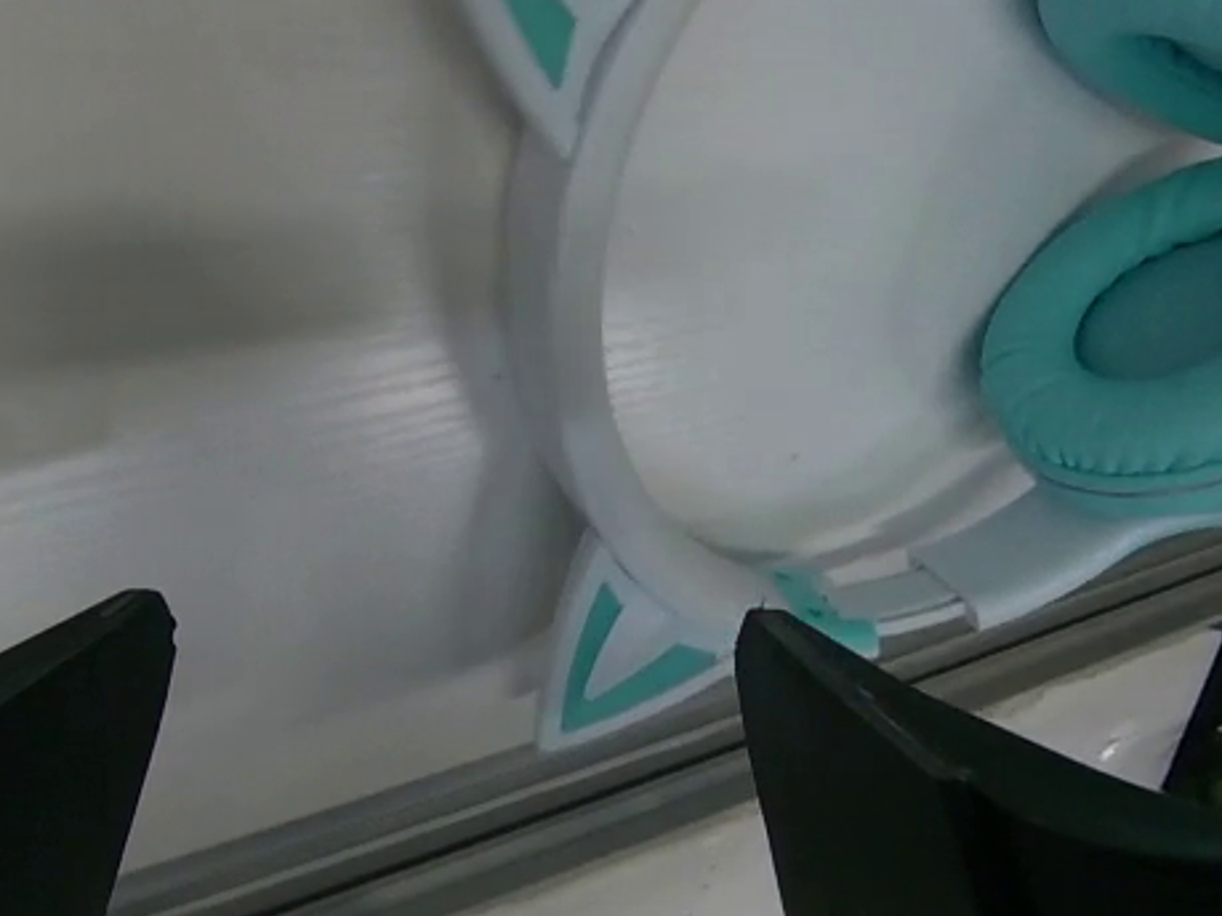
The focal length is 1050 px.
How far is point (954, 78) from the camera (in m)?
0.22
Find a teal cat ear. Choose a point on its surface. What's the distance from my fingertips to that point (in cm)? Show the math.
Where the fingertips would meet: at (447, 622), depth ≈ 14.9 cm
Teal cat ear: at (629, 661), depth ≈ 21.8 cm
Forward = object depth - fingertip depth = 21.8 - 14.9 = 6.9 cm
Right of the fingertips ≈ 3.5 cm
Down from the fingertips ≈ 1.6 cm
Straight-line distance = √(forward² + right² + down²) = √(6.9² + 3.5² + 1.6²) = 7.9 cm
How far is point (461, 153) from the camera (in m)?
0.18
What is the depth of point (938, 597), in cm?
24.4
